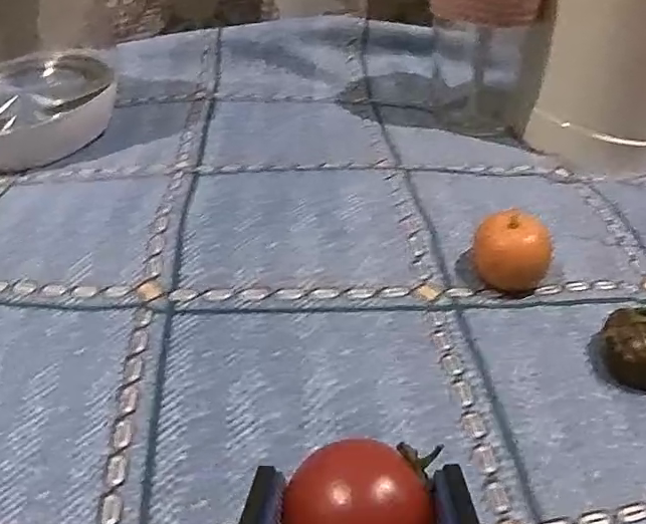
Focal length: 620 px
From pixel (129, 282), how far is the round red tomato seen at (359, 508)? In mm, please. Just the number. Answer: 200
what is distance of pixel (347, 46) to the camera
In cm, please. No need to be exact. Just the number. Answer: 52
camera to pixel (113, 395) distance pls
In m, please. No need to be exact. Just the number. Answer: 0.22
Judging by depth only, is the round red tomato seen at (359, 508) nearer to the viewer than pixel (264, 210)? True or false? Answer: True
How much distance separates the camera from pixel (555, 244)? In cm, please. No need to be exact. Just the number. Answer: 32
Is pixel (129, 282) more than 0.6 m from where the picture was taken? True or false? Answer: False
